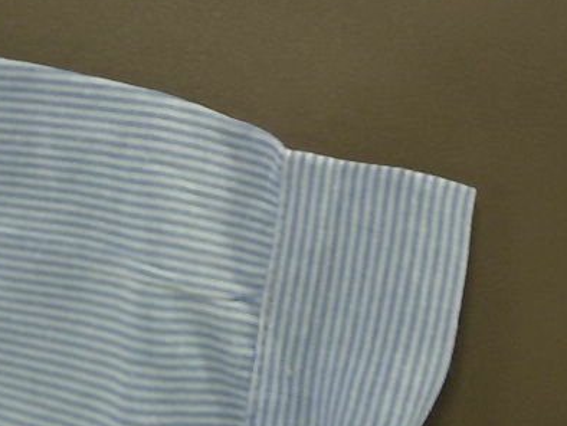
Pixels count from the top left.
From the camera's point of view, is point (510, 157) more than 8 centimetres away?
A) Yes
B) No

A

What is the depth value of point (256, 336)?
A) 26.7 centimetres
B) 44.7 centimetres
C) 15.9 centimetres
D) 74.9 centimetres

C

How far apart are point (3, 242) and point (361, 278) in real space, point to point?
A) 8.8 centimetres
B) 4.1 centimetres

A

Can you tell how far point (48, 235) is from the camera?
A) 26.5 centimetres
B) 16.3 centimetres

B

Compute the norm of the vector from point (487, 215) to point (287, 68).
A) 8.4 centimetres
B) 5.8 centimetres

B

how far away is point (361, 278) from the camera in this shot
A) 34.2 centimetres
B) 74.2 centimetres
C) 15.7 centimetres

C

I want to know how far point (3, 242) is from the camera.
A) 8.6 centimetres
B) 16.4 centimetres

B

